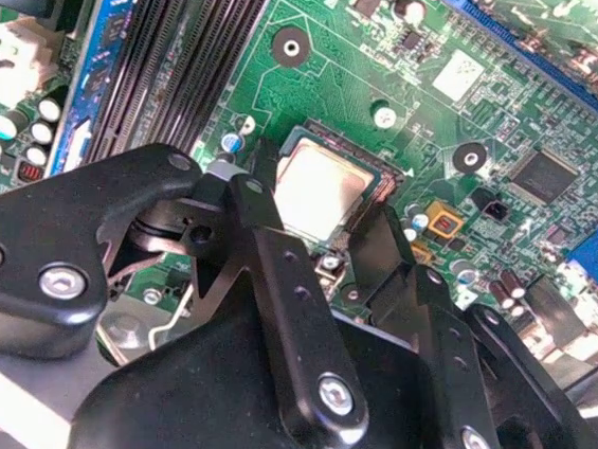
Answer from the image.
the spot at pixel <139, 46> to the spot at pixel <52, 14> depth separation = 2.1 cm
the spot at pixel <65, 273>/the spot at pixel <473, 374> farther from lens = the spot at pixel <473, 374>
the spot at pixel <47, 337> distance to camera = 6.1 cm
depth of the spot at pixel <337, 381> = 6.9 cm
